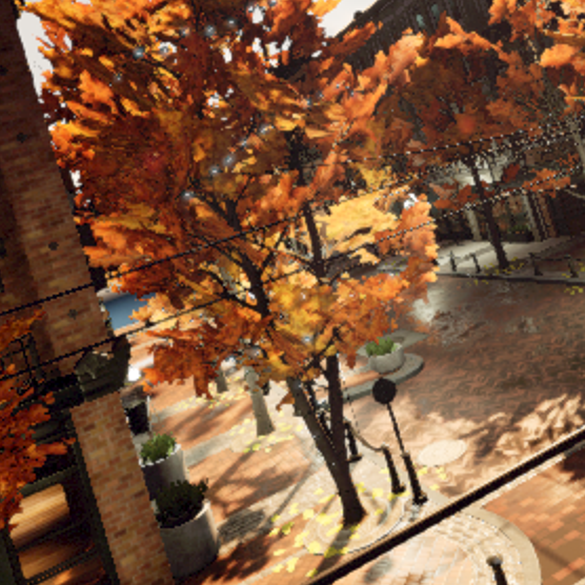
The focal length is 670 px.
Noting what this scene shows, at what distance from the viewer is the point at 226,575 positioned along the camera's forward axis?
12.6m

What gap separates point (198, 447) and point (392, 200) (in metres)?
19.4

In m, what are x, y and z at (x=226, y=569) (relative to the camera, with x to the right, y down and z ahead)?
(-1.06, 4.42, 12.79)

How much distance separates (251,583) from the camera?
473 inches

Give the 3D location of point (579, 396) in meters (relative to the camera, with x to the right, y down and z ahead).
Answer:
(5.99, 2.01, 14.47)

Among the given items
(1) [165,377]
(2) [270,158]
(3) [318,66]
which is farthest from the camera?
(1) [165,377]

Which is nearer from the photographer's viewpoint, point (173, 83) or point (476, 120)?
point (173, 83)

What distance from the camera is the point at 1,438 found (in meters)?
7.70

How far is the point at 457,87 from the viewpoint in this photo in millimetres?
24015

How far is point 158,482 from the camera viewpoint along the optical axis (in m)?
16.3

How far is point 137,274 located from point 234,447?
7.69 meters

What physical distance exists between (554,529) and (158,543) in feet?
20.2

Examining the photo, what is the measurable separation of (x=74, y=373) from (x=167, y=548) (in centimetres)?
347

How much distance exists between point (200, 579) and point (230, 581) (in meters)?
0.67

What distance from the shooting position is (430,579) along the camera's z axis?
10666 mm

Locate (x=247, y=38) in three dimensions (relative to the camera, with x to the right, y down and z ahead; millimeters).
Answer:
(-793, -4440, 11130)

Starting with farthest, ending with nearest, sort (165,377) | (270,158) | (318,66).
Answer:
(165,377) > (318,66) > (270,158)

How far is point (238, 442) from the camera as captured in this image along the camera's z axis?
18.4 m

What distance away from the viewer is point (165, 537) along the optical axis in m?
12.8

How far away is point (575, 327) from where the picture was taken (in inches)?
727

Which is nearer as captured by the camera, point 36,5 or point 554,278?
point 36,5

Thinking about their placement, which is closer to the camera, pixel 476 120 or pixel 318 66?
pixel 318 66

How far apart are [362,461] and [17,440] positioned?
337 inches
